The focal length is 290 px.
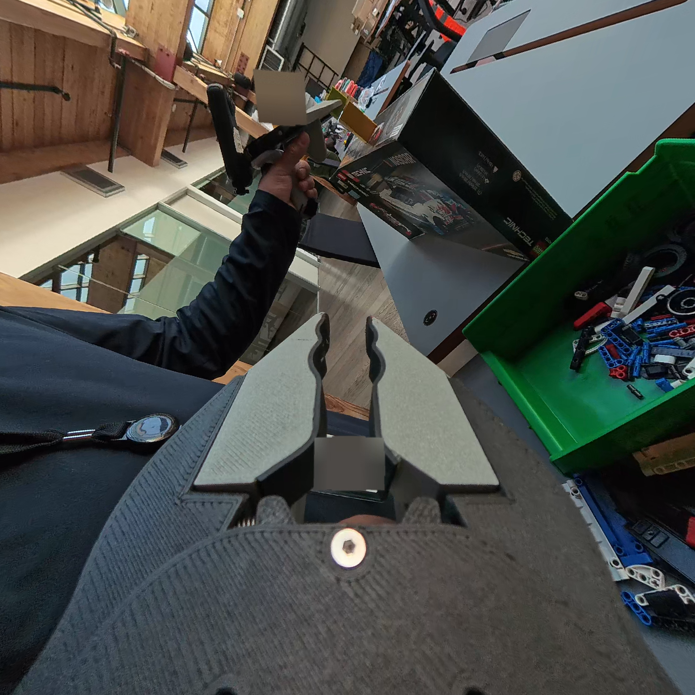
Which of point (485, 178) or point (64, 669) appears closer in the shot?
point (64, 669)

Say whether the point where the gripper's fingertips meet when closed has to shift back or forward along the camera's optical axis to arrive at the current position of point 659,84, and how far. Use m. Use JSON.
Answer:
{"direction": "forward", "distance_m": 0.217}

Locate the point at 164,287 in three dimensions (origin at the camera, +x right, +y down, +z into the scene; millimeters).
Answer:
(-1964, -643, 3130)

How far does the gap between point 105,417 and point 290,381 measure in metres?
0.276

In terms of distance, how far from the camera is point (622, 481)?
11.66 inches

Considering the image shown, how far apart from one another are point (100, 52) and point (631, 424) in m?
5.505

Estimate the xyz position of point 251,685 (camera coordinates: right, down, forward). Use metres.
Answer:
(-0.012, 0.043, 0.037)

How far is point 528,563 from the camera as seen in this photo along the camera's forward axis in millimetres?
51

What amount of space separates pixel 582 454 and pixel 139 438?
0.400 m

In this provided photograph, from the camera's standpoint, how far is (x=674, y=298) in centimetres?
30.9

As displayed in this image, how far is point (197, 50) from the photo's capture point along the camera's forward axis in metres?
4.759

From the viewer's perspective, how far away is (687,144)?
276 millimetres

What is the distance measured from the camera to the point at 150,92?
12.859ft

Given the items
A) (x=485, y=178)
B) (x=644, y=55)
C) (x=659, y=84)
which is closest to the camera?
(x=485, y=178)

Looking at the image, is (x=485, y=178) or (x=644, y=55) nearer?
(x=485, y=178)

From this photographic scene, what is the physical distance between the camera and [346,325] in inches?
119.87

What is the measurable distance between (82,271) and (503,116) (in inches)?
172.37

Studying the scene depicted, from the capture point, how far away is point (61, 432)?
24.0 cm

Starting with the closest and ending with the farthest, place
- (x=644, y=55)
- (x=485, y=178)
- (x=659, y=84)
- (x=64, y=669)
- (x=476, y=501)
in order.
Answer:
(x=64, y=669), (x=476, y=501), (x=485, y=178), (x=659, y=84), (x=644, y=55)

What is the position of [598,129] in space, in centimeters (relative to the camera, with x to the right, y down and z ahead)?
(36.2, -31.4, 42.0)

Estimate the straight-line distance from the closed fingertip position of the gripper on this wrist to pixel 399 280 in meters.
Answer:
0.633

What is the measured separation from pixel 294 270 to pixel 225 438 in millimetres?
4876

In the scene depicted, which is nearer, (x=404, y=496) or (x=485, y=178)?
(x=404, y=496)

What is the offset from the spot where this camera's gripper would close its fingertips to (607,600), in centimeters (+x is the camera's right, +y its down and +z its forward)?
(4.2, 5.5, -10.6)

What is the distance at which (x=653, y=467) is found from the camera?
0.277 meters

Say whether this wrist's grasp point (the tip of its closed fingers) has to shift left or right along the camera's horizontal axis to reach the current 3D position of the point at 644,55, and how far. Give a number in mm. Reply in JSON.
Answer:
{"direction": "right", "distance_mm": 414}

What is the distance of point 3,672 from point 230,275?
0.434 metres
